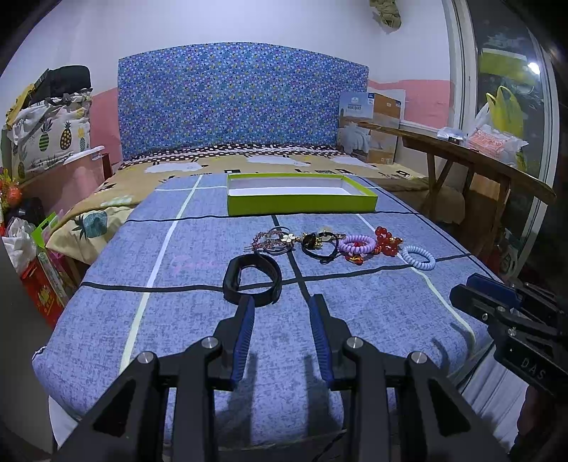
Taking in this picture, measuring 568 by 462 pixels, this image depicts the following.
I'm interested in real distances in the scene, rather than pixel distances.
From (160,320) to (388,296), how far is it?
8.55 inches

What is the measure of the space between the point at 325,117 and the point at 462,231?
1297 mm

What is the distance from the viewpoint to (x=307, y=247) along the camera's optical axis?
275mm

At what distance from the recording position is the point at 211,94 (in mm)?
1189

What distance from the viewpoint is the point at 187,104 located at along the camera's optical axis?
117.7 cm

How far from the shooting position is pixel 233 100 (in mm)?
1261

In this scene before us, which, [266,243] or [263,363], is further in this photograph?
[266,243]

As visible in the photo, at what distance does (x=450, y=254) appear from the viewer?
280 mm

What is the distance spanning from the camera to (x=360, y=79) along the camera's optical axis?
4.479 feet

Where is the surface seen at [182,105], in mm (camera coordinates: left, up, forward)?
(676, 955, 1165)

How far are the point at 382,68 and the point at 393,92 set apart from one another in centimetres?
30.0

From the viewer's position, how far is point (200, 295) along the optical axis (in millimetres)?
192

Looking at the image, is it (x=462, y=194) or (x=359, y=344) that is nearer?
(x=359, y=344)

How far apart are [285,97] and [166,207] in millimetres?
1430

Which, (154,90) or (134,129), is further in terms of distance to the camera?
(134,129)

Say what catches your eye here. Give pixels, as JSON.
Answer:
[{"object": "black band bracelet", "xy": [253, 281]}]

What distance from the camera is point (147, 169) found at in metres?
0.94

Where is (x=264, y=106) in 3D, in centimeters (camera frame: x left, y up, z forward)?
(11.6, 99.1, 134.6)
